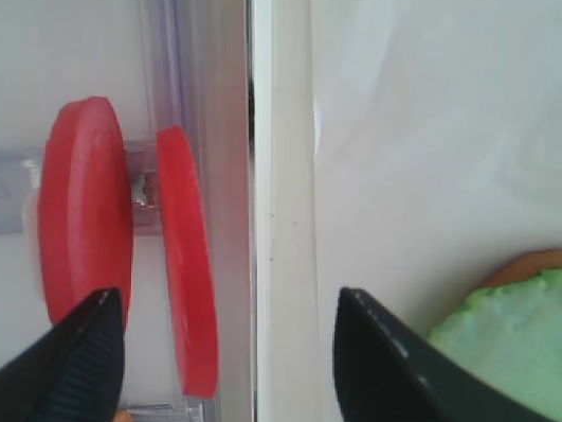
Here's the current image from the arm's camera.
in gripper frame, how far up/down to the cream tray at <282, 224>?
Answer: Down: 2.1 centimeters.
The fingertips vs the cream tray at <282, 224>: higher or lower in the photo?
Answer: Lower.
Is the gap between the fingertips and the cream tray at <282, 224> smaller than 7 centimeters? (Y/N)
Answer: N.
